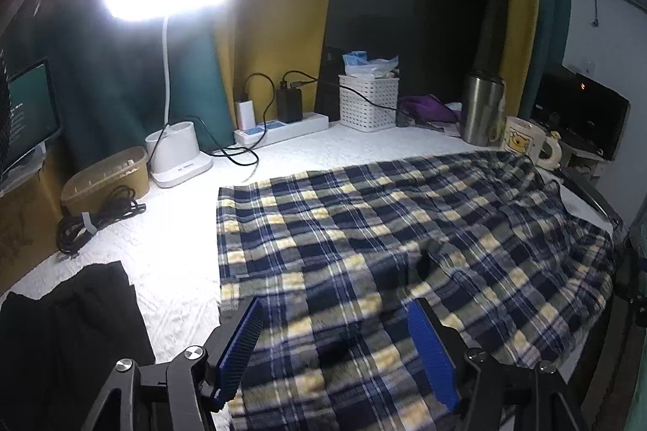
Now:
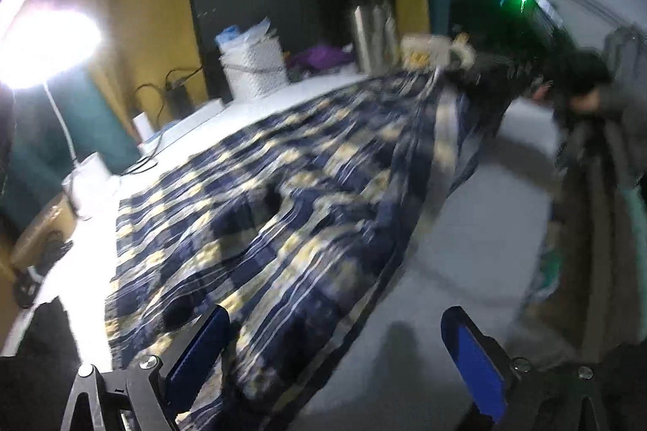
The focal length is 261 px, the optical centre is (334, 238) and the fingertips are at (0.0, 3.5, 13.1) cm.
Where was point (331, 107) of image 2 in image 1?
[450, 174]
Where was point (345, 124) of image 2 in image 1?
[464, 198]
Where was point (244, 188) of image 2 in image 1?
[379, 234]
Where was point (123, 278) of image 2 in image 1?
[246, 286]
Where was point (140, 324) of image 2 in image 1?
[277, 349]
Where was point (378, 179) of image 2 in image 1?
[512, 275]
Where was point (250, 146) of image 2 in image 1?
[377, 188]
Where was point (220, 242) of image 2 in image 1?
[382, 296]
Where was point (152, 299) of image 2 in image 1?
[293, 326]
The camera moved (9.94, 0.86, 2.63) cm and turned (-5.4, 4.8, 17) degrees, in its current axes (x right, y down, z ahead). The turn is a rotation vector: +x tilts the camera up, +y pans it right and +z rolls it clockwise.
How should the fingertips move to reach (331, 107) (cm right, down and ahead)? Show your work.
Same point in image 1: (450, 174)
Lens distortion: too large to triangulate
Depth by eye ≈ 27.4 cm
Right of the camera ≈ -0.4 cm
Down from the camera ≈ -15.1 cm
Offset = (right, down, depth) − fingertips = (-0.4, -15.1, 27.4) − (0.0, 3.5, 13.1) = (-0.4, -18.6, 14.3) cm
Between the fingers? no
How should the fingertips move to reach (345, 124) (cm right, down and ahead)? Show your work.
Same point in image 1: (464, 198)
Lens distortion: too large to triangulate
Depth by eye ≈ 24.5 cm
Right of the camera ≈ 1.1 cm
Down from the camera ≈ -11.5 cm
Offset = (right, down, depth) − fingertips = (1.1, -11.5, 24.5) − (0.0, 3.5, 13.1) = (1.1, -15.0, 11.4) cm
Between the fingers? no
